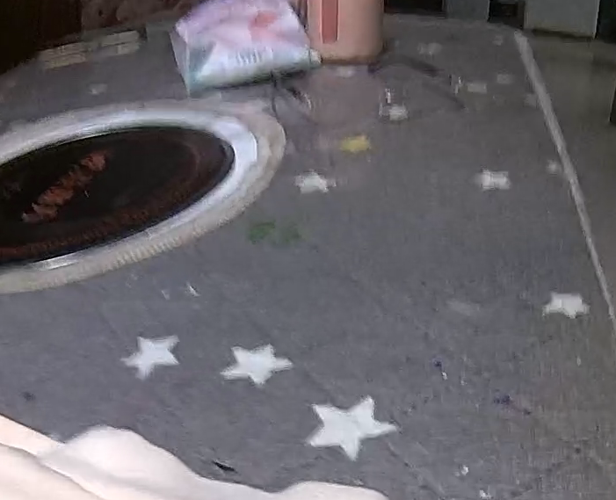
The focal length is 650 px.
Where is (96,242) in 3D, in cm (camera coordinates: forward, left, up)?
(37.4, 12.5, 0.8)

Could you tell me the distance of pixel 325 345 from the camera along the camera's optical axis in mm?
272

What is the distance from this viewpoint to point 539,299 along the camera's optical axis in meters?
0.294

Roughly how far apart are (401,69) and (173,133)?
0.244 meters

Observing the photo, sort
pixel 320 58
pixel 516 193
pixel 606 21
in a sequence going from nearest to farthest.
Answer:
pixel 516 193 < pixel 320 58 < pixel 606 21

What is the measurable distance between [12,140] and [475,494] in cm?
52.8

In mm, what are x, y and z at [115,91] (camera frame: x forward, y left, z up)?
(657, 201, 172)

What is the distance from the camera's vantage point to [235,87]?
0.615 meters

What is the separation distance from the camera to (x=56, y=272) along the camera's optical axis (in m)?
0.347

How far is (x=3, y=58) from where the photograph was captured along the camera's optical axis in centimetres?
348.0

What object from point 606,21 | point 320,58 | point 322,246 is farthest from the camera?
point 606,21

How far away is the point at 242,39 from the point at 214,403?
17.32 inches

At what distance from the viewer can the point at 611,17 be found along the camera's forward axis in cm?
395.6

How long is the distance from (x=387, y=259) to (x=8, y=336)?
19.3 centimetres

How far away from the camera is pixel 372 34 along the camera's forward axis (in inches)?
26.44

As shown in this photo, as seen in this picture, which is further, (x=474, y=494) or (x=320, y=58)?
(x=320, y=58)

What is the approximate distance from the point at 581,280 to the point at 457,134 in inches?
8.03

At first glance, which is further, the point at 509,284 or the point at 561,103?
the point at 561,103

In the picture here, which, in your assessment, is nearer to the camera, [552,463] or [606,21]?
[552,463]

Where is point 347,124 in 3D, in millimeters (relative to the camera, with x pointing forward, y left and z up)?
(507, -29, 99)

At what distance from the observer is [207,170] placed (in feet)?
1.473

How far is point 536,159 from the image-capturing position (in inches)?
17.44

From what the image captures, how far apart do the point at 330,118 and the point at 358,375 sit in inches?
12.06
